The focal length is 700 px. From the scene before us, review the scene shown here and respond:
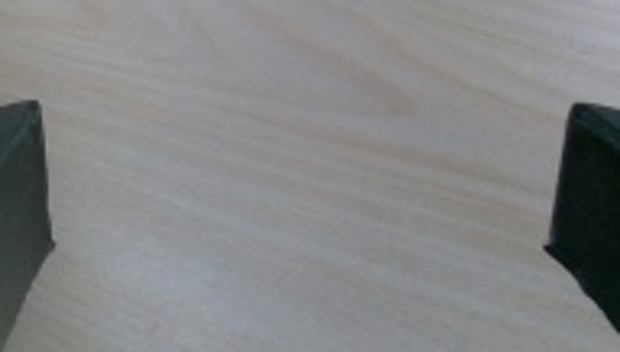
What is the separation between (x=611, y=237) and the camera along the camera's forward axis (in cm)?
9.3

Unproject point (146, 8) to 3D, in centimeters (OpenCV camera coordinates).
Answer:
(-5.0, -5.2, 20.9)

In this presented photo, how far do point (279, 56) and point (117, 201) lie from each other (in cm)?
6.2

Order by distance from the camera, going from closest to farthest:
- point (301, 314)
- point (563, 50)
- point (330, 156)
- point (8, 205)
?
point (8, 205) → point (301, 314) → point (330, 156) → point (563, 50)

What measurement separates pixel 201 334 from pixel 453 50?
10.6 cm

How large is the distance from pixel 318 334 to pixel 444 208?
1.73 inches

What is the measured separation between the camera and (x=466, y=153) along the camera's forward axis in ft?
0.602

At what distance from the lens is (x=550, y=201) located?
0.582 ft

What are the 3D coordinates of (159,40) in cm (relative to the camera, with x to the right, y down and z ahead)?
(-4.4, -4.0, 20.2)

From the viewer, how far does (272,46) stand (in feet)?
0.661

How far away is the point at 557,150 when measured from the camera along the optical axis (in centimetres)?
18.5

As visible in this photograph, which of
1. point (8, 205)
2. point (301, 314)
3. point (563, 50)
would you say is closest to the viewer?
point (8, 205)

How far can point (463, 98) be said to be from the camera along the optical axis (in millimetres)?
193

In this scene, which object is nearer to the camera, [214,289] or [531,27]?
[214,289]

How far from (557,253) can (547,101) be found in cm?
9.4

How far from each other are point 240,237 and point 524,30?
0.104 metres

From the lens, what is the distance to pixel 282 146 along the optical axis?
18.3 cm

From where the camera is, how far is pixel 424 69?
0.651 feet

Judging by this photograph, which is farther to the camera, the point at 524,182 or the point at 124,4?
the point at 124,4

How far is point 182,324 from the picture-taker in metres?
0.158

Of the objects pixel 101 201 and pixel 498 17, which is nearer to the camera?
pixel 101 201

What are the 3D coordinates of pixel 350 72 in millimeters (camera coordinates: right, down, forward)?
(11, -29, 197)
